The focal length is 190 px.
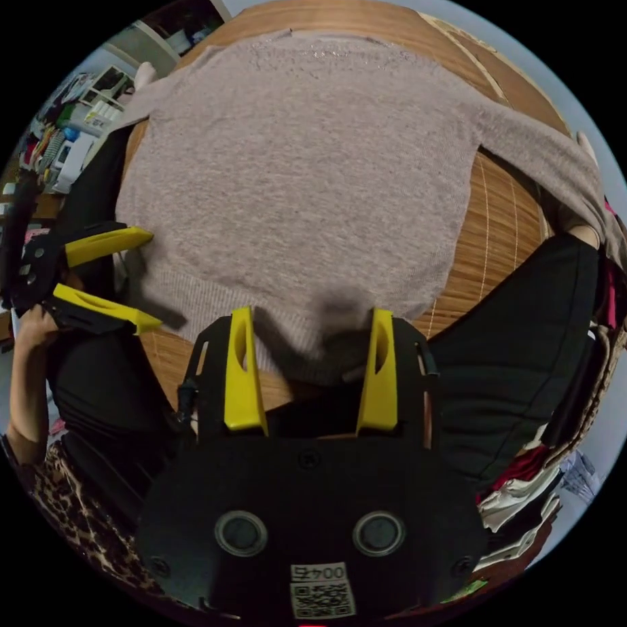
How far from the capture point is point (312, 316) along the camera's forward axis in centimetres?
18.6

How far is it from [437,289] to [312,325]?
13.3cm

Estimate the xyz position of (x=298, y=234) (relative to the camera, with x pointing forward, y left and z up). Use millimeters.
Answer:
(172, 14, 75)

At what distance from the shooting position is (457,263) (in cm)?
16.1

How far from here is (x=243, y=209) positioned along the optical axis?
6.75 inches

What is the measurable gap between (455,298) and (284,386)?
212mm

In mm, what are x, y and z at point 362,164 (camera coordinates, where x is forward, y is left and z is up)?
(151, -48, 147)

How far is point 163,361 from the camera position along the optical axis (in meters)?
0.225

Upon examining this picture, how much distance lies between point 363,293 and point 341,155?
141mm

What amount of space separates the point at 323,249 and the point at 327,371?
0.124m

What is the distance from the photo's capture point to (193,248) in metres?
0.184

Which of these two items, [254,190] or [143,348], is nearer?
[254,190]

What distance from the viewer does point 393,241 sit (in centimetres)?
16.4

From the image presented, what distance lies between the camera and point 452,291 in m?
0.167

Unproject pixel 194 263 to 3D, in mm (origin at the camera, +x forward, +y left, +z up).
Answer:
(187, 134, 57)

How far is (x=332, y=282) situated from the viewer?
178 millimetres

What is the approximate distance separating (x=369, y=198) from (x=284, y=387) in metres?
0.218

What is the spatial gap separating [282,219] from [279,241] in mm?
22

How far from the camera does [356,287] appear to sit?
17.6cm

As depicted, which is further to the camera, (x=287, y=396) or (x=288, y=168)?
(x=287, y=396)
